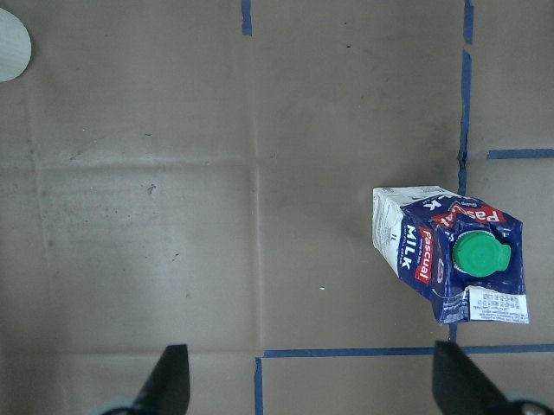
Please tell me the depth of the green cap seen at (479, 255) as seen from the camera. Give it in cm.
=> 27.4 cm
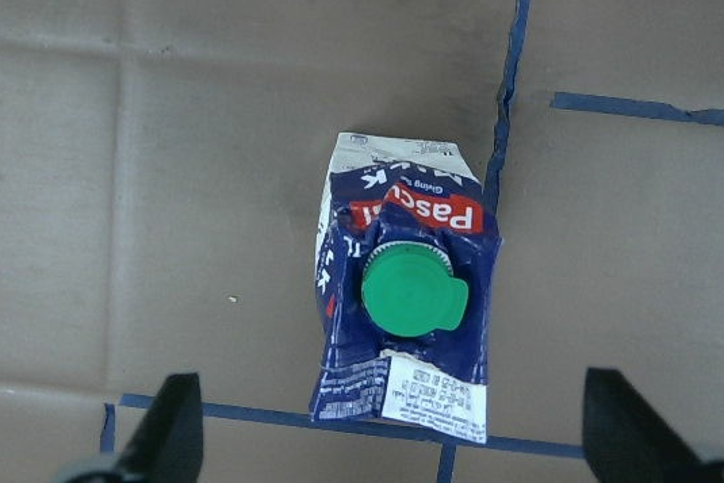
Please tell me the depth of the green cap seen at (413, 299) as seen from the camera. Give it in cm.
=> 21.1 cm
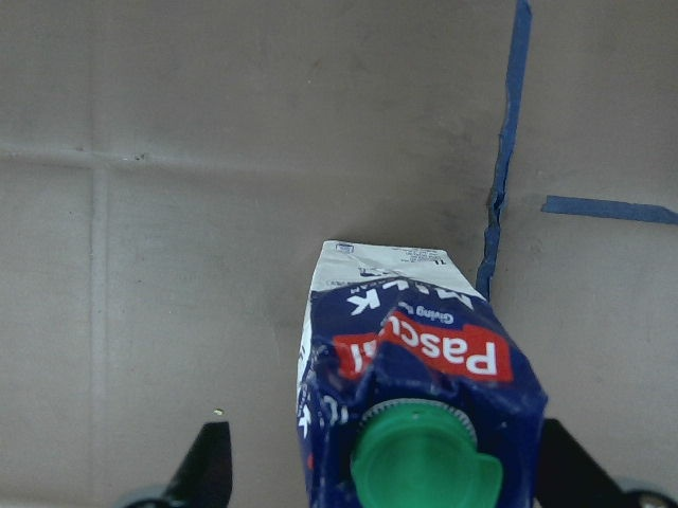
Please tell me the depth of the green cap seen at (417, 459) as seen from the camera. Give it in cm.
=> 11.5 cm
